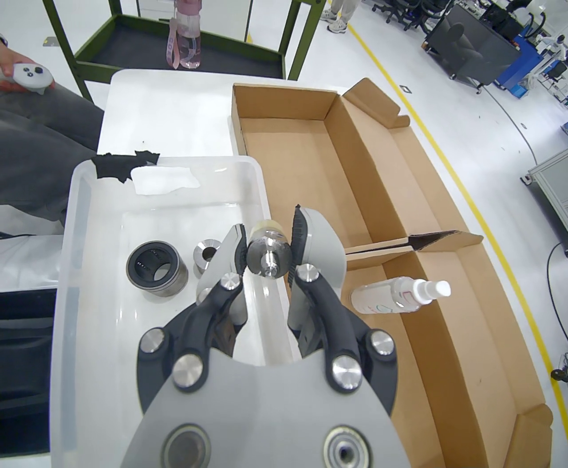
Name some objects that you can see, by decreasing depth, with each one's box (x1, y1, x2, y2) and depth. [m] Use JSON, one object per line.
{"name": "black office chair", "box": [405, 0, 455, 35], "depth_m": 2.755}
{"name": "green metal cart", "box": [43, 0, 325, 101], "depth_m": 0.703}
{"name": "pink water bottle", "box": [166, 0, 201, 69], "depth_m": 0.689}
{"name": "clear plastic bin", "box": [50, 156, 299, 468], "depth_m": 0.241}
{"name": "brown cardboard box", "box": [233, 79, 552, 468], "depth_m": 0.233}
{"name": "white spray bottle", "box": [351, 277, 451, 314], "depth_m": 0.229}

